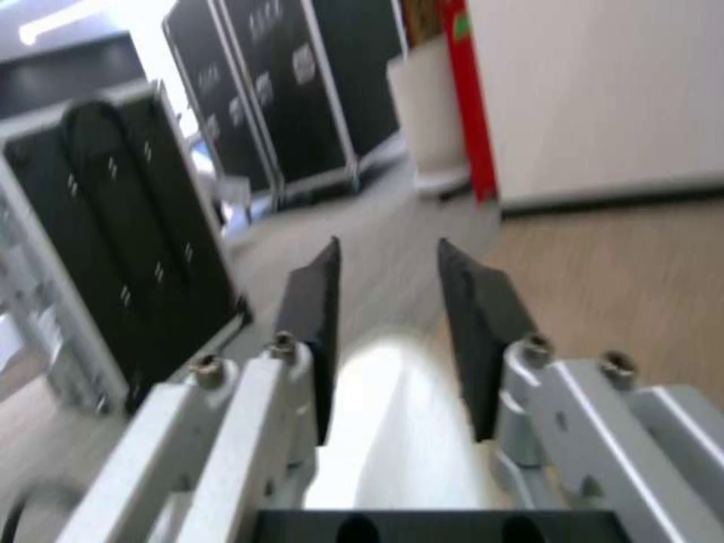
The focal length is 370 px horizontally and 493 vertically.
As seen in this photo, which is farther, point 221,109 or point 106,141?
point 221,109

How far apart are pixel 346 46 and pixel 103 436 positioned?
5.594ft

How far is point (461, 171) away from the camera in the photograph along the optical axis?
1.460 metres

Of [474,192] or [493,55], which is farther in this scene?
[474,192]

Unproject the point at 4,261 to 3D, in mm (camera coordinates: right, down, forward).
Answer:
(-1063, -24, 1073)

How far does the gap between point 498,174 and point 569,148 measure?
0.695 ft

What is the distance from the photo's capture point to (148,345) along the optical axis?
1.151 meters

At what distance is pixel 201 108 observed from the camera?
2.531 m

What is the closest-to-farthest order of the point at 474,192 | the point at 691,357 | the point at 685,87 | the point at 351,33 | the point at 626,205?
the point at 691,357 < the point at 685,87 < the point at 626,205 < the point at 474,192 < the point at 351,33

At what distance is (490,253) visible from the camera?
1.086 metres

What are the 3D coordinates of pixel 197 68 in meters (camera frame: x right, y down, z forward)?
(-1.105, -1.014, 2.408)

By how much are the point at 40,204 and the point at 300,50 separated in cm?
135.7

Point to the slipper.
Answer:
[393, 422]

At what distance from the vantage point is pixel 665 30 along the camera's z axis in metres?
0.793

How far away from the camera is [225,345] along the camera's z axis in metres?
1.328

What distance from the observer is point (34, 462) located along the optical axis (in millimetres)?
1189

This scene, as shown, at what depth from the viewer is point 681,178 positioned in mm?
870

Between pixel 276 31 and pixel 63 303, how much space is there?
1478 mm
